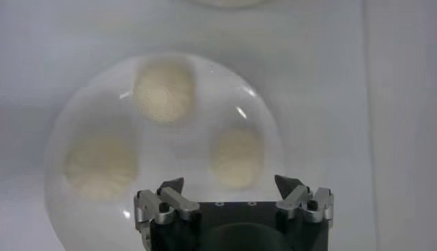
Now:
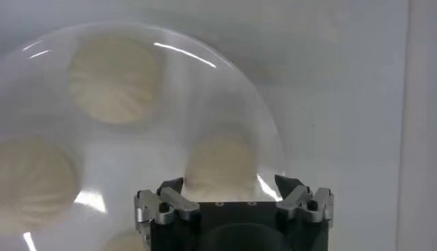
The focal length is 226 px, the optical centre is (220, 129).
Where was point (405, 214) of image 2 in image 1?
[379, 188]
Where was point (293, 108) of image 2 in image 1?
[286, 108]
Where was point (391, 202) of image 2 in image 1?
[368, 179]
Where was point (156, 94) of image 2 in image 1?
[190, 101]
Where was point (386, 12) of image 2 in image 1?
[347, 38]
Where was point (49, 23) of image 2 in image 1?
[118, 56]
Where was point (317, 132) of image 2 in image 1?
[305, 126]
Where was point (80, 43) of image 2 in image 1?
[141, 67]
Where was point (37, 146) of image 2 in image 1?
[111, 139]
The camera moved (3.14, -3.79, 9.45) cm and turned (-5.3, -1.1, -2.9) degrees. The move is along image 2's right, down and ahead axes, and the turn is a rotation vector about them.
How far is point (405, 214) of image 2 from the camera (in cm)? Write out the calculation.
Match in image 1: (379, 188)
Lens distortion: small
Corrected for the turn = (379, 188) rotated by (5.3, 1.1, 2.9) degrees = (379, 175)
Parallax in y = 175 − 214 = -39 px
Pixels from centre = 175 − 129 = 46 px
Depth = (focal length × move down − pixels from centre × move ahead) ÷ parallax = (226 × (-3.79) − 46 × 9.45) ÷ (-39) = (-856.54 − 434.7) ÷ (-39) = -1291.24 ÷ (-39) = 33.1 cm
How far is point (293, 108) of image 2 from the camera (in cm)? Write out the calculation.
Match in image 1: (286, 108)
Lens distortion: small
Corrected for the turn = (286, 108) rotated by (5.3, 1.1, 2.9) degrees = (293, 90)
Parallax in y = 90 − 108 = -18 px
Pixels from centre = 90 − 129 = -39 px
Depth = (focal length × move down − pixels from centre × move ahead) ÷ parallax = (226 × (-3.79) − (-39) × 9.45) ÷ (-18) = (-856.54 − (-368.55)) ÷ (-18) = -487.99 ÷ (-18) = 27.1 cm
